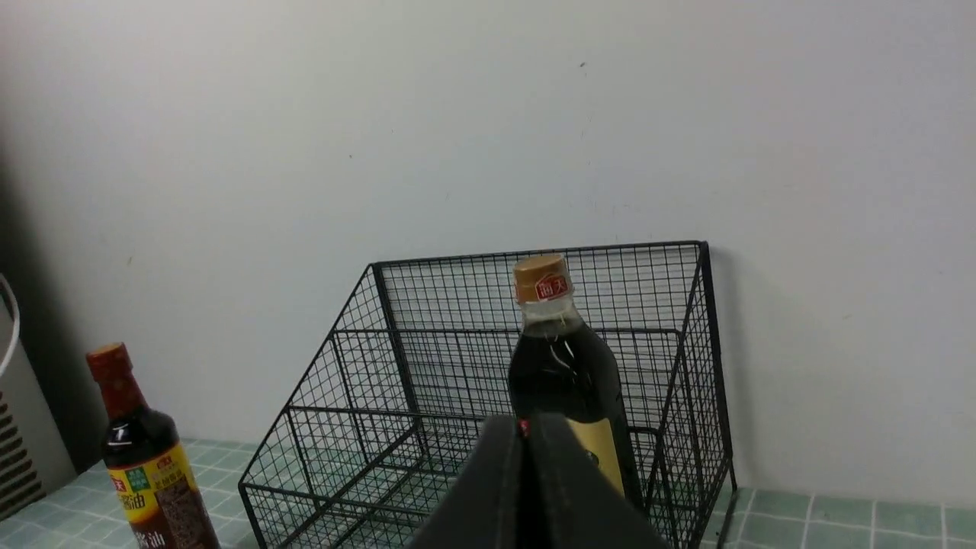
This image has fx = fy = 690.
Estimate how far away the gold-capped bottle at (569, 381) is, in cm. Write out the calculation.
Real size ≈ 6.8 cm
Edges: (509, 393), (618, 372)
Apparent size = √((618 - 509)² + (393 - 372)²) = 111 px
Distance from the camera = focal length · real size / apparent size = 690 · 6.8 / 111 = 42.3 cm
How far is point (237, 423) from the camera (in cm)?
99.1
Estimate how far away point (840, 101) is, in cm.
51.0
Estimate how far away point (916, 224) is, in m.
0.512
